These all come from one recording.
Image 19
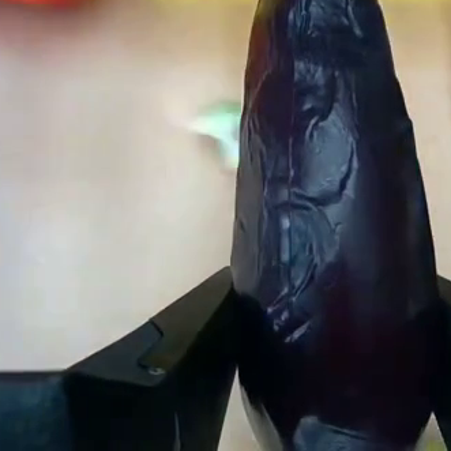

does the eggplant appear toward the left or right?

Right

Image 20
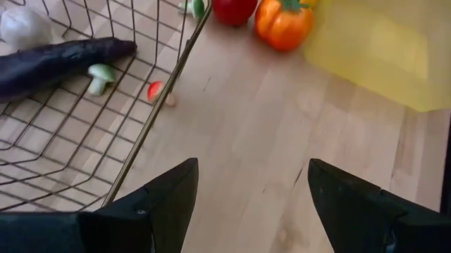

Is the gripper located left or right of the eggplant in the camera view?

Right

